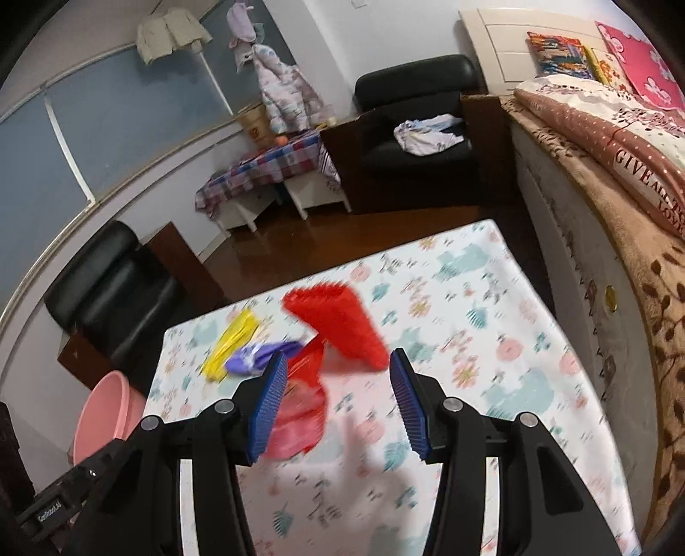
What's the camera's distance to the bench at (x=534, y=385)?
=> 149 millimetres
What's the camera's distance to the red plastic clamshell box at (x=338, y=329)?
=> 190 millimetres
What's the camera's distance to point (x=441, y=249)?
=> 286 millimetres
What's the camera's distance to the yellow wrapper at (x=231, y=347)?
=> 287 millimetres
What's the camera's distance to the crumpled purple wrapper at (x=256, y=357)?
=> 250 millimetres
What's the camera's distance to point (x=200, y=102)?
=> 1739 millimetres
